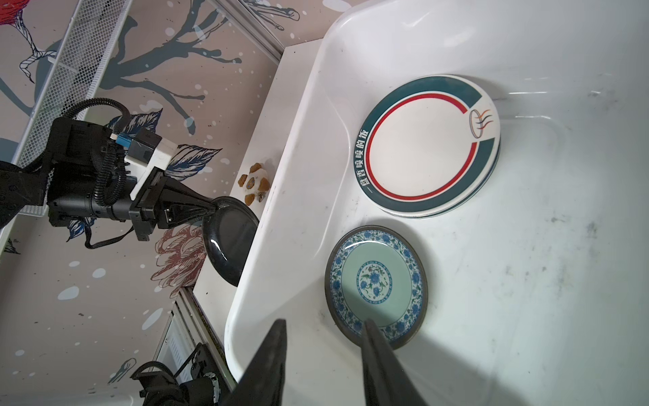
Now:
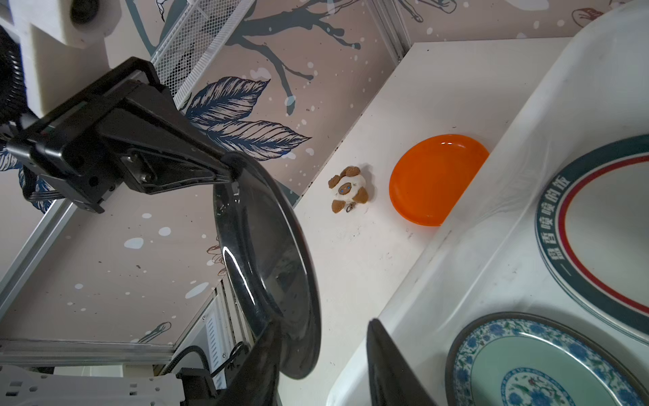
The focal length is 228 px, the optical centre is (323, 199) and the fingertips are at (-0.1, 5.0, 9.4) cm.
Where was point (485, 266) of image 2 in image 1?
[334, 205]
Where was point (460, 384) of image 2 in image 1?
[335, 291]
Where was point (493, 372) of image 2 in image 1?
[351, 274]
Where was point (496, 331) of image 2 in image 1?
[349, 246]
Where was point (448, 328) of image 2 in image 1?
[321, 257]
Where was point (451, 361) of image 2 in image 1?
[327, 278]
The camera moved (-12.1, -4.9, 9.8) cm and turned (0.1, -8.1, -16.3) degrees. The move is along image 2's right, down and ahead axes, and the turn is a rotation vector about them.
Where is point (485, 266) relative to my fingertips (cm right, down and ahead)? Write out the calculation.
Match in image 1: (334, 205)
Lens distortion: small
Without the rotation = (334, 205) rotated by (-0.1, 8.1, 16.3) degrees = (364, 213)
Parallax in x = 364 - 485 = -121 px
Pixels from centre = 364 - 323 = 41 px
Depth = (focal length × move right - pixels from centre × move ahead) / parallax = (228 × (-12.1) - 41 × 9.8) / (-121) = (-2758.8 - 401.8) / (-121) = -3160.6 / (-121) = 26.1 cm
Right of the camera ≈ 18.6 cm
Down from the camera ≈ 7.2 cm
From the fingertips = (right, down, depth) - fingertips = (18.6, 7.2, 26.1) - (-0.1, 5.0, 9.4) = (18.7, 2.2, 16.7) cm
If I closed now, would that point be between the fingertips? no
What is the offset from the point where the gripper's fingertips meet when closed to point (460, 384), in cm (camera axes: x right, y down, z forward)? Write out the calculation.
Match in image 1: (335, 291)
Lens distortion: small
Without the rotation = (335, 291) rotated by (-0.1, 8.1, 16.3) degrees = (340, 297)
Parallax in x = 340 - 460 = -120 px
Pixels from centre = 340 - 323 = 17 px
Depth = (focal length × move right - pixels from centre × move ahead) / parallax = (228 × (-12.1) - 17 × 9.8) / (-120) = (-2758.8 - 166.6) / (-120) = -2925.4 / (-120) = 24.4 cm
Right of the camera ≈ 14.7 cm
Down from the camera ≈ 18.5 cm
From the fingertips = (right, down, depth) - fingertips = (14.7, 18.5, 24.4) - (-0.1, 5.0, 9.4) = (14.8, 13.5, 15.0) cm
If I closed now, would that point be between the fingertips? no
